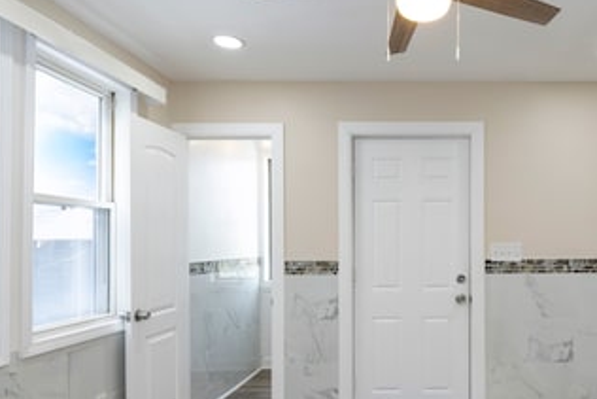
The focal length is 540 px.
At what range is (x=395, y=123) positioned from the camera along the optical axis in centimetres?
358

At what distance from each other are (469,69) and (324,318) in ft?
6.07

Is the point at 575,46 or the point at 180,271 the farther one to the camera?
the point at 180,271

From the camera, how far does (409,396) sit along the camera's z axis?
3.54 m

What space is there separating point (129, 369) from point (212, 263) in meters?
1.56

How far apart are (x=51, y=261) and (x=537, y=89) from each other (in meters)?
2.97

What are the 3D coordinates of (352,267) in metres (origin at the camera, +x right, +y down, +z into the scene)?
(0.38, 0.47, 3.66)

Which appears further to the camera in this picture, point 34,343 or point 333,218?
point 333,218

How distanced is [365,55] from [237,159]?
2.26m

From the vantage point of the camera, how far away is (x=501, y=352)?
3.32 metres

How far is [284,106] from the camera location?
3759mm

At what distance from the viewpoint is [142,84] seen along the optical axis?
3342 millimetres

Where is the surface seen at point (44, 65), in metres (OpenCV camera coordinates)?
(-1.12, -0.60, 2.87)

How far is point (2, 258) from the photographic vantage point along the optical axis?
2433mm

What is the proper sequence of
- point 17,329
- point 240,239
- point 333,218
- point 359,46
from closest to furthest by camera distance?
point 17,329, point 359,46, point 333,218, point 240,239

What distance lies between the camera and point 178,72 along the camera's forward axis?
12.3 feet

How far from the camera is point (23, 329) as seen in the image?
2512 millimetres

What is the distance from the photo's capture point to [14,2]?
2433mm

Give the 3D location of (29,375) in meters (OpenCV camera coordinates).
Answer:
(-1.10, 0.76, 2.55)

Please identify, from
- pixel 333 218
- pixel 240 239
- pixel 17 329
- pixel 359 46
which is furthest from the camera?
pixel 240 239

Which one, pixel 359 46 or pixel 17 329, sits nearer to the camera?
pixel 17 329

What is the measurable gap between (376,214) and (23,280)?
2.04 meters

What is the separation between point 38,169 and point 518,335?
2.82m
